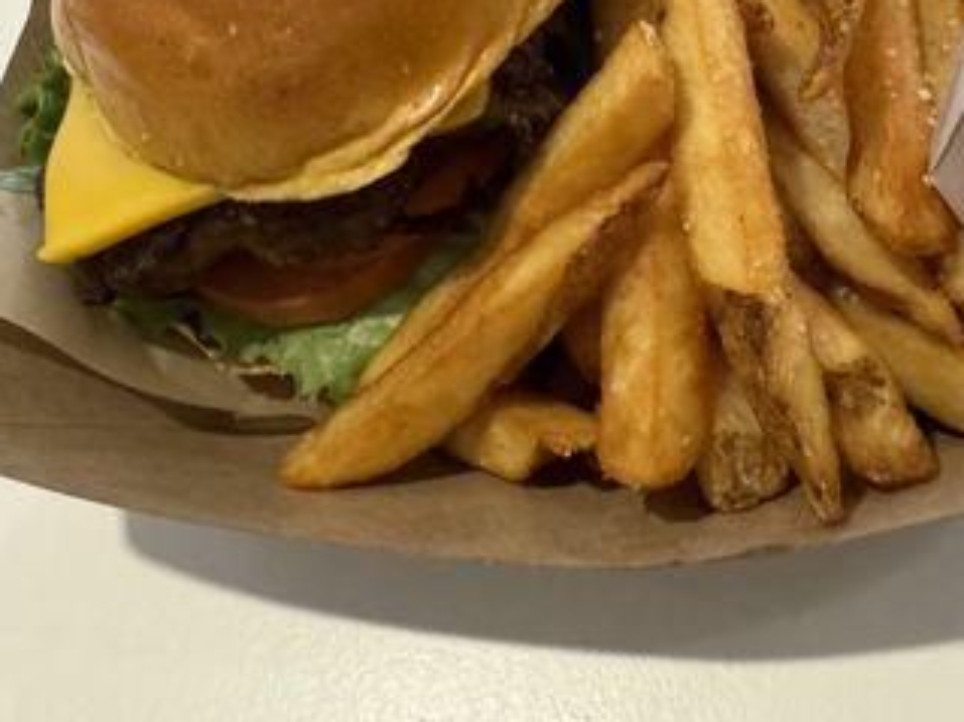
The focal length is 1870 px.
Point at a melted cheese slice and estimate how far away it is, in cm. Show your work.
Pixel: (128, 182)
Edges: (49, 200), (485, 104)
Span in pixels = √((485 − 49)² + (200 − 104)²) = 446 px
True span ≈ 7.7 cm
Distance from the camera = focal length × true span / span in pixels = 1870 × 7.7 / 446 = 32.3 cm
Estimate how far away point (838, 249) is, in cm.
30.3
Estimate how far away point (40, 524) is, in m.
0.333
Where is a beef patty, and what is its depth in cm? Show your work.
Pixel: (364, 206)
Edges: (92, 297), (581, 80)
Span in pixels = √((581 − 92)² + (297 − 80)²) = 535 px
True span ≈ 9.4 cm
Distance from the camera = focal length × true span / span in pixels = 1870 × 9.4 / 535 = 32.9 cm
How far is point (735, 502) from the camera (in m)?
0.295
